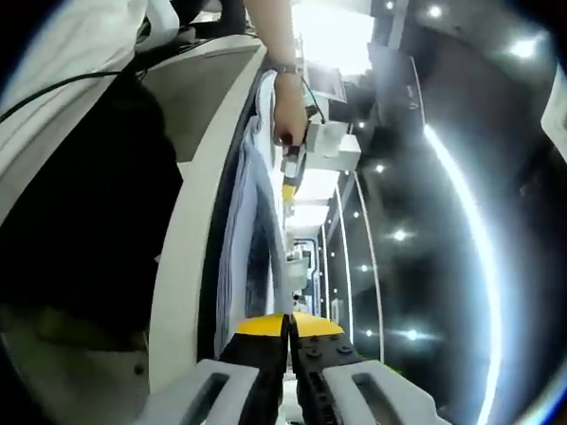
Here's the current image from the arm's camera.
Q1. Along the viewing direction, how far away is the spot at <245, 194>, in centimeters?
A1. 14.6

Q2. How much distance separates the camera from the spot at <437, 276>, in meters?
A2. 2.152

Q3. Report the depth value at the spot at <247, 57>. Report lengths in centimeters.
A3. 35.7

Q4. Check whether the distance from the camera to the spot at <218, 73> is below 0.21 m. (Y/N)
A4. N

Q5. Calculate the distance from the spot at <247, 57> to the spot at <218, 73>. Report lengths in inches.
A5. 3.2

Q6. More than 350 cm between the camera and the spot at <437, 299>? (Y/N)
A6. N

